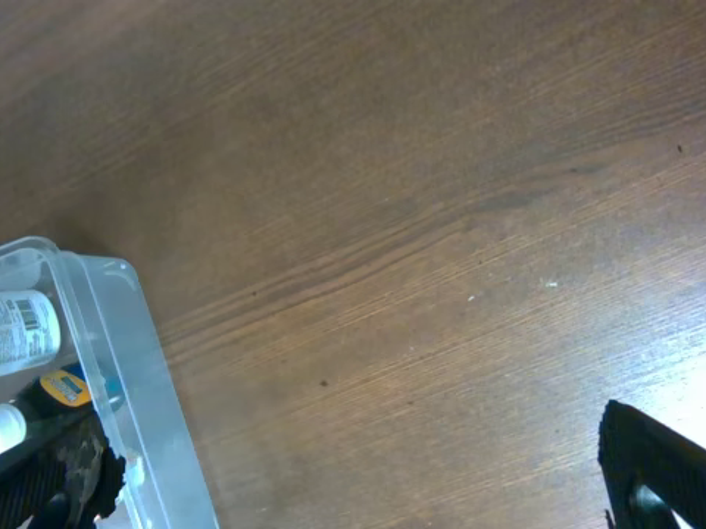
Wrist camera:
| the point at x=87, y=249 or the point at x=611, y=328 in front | the point at x=611, y=328 |
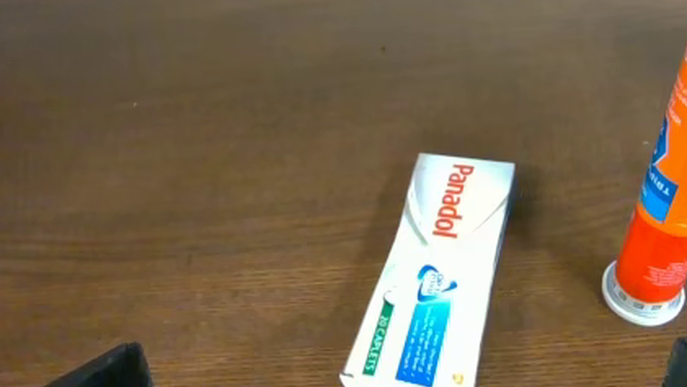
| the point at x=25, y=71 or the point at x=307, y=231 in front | the point at x=307, y=231 |
